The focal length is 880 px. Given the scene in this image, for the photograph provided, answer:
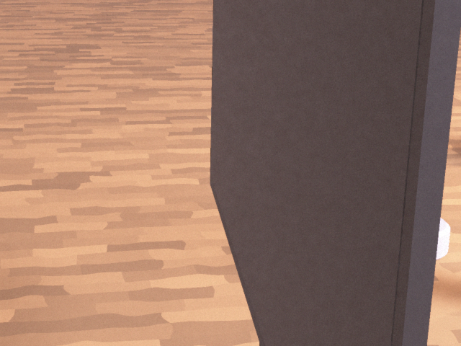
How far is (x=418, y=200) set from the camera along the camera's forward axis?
25.6cm

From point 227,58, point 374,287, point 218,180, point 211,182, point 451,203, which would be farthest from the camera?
point 451,203

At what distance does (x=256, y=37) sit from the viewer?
0.542 metres

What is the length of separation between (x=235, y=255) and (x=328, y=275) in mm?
303

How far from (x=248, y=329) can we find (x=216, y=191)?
0.153 metres

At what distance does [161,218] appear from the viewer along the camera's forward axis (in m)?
1.120

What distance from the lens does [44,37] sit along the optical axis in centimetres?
237.6

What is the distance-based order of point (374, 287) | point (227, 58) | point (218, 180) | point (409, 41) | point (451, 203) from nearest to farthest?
point (409, 41) < point (374, 287) < point (227, 58) < point (218, 180) < point (451, 203)

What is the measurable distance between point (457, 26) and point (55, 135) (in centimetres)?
127.6

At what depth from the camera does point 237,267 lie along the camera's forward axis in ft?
2.136

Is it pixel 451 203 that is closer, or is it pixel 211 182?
pixel 211 182

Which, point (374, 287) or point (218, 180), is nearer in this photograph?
point (374, 287)

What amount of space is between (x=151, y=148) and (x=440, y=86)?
3.877 ft

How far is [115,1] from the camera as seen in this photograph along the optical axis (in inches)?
122.13

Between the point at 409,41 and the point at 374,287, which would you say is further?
the point at 374,287

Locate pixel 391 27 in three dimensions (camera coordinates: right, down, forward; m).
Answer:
(0.050, -0.046, 0.274)

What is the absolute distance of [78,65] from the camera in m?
2.028

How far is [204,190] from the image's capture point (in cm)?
122.4

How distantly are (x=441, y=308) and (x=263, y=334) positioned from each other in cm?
41.7

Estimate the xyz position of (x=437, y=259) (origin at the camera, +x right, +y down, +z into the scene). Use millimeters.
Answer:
(238, 99, 1009)

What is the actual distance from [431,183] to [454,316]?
66.5cm

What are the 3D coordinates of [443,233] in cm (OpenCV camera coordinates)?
(24.4, 7.0, 100.5)

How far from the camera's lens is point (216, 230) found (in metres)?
1.085
